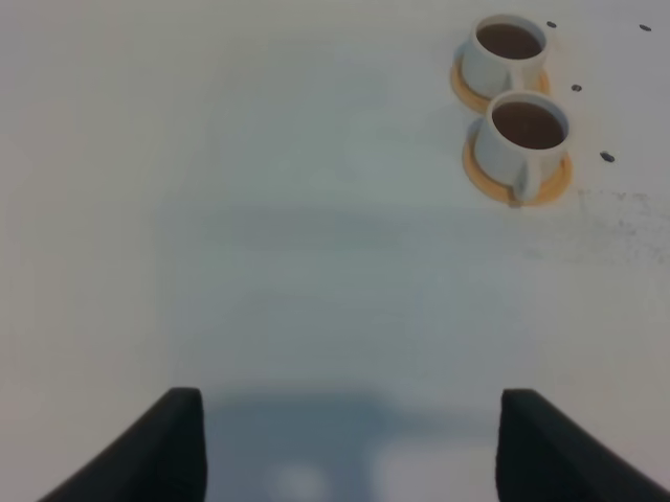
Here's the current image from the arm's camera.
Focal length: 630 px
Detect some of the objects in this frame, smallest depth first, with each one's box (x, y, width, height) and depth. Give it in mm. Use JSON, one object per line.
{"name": "white coffee cup", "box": [474, 91, 97, 111], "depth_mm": 396}
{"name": "round wooden coaster", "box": [463, 134, 110, 72], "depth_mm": 417}
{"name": "white coffee cup", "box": [461, 15, 88, 83], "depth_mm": 444}
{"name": "round wooden coaster", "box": [451, 56, 100, 57], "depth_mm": 459}

